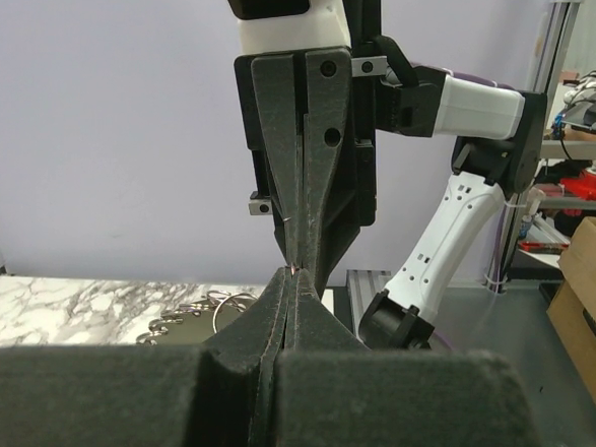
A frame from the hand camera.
the spot at (329, 65) distance to camera = 0.190m
the spot at (455, 342) distance to camera = 0.652m
the spot at (185, 220) distance to camera = 0.806m
